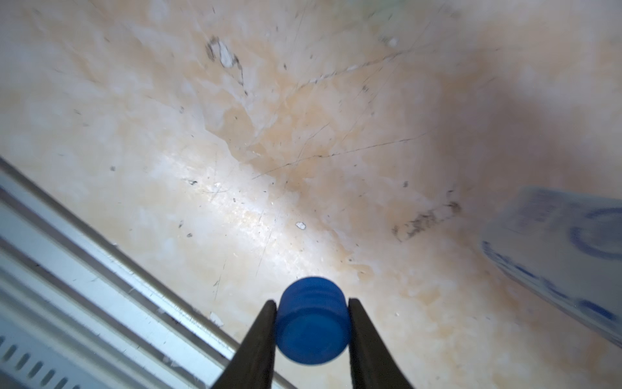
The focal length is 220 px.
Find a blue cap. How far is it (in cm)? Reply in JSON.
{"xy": [312, 313], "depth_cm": 8.0}
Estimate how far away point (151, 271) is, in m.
0.17
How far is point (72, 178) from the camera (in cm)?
15.7
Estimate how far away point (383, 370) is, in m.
0.06
